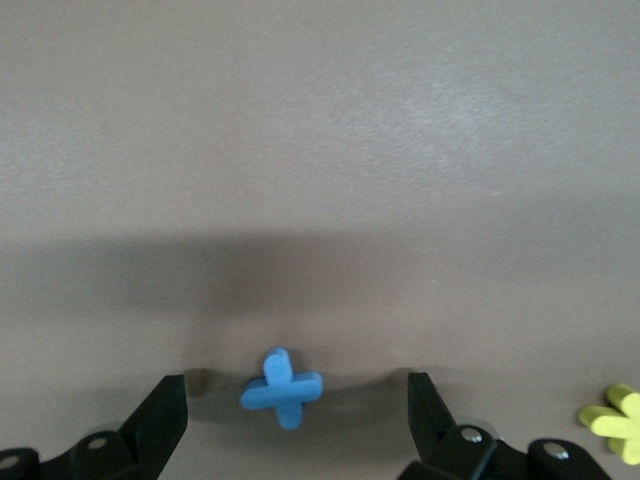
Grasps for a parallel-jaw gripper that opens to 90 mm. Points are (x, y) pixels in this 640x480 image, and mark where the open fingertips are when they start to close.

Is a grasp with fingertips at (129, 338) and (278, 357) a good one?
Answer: No

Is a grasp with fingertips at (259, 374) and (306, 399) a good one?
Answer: No

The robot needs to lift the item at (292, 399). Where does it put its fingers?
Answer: [[232, 353], [332, 421]]

